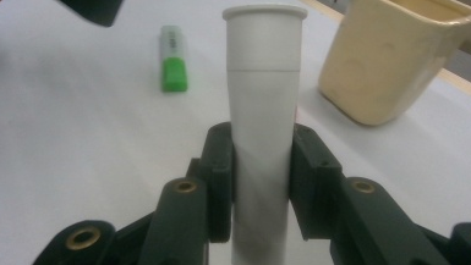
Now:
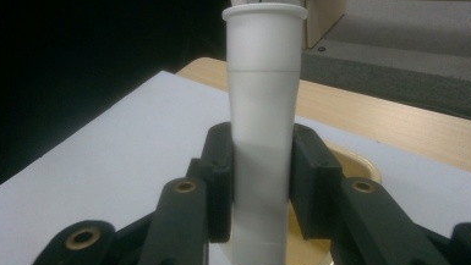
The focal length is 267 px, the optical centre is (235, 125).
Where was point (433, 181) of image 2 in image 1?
[464, 102]
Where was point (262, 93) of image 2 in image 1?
moved
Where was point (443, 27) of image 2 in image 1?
hidden
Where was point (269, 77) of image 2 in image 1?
moved
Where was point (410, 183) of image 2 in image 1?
[447, 97]
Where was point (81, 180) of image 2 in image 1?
[182, 8]
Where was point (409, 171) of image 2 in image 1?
[447, 92]
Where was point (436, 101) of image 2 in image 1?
hidden
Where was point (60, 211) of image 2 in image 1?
[165, 18]
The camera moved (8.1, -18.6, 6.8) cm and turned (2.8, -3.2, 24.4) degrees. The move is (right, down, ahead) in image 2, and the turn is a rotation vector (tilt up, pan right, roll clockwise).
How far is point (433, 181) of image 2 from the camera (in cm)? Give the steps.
Same point in image 1: (464, 102)
Lens distortion: small
Corrected for the turn = (464, 102) rotated by (-2.8, 3.2, -24.4) degrees = (459, 15)
Shift in y = 15 - 181 = -166 px
Pixels from centre = 15 - 125 = -110 px
Depth = (focal length × move down - pixels from centre × move ahead) / shift = (267 × (-18.6) - (-110) × 6.8) / (-166) = (-4966.2 - (-748)) / (-166) = -4218.2 / (-166) = 25.4 cm
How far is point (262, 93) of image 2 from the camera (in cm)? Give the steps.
Same point in image 1: it moved, so can't triangulate
Depth by eye ≈ 7.6 cm
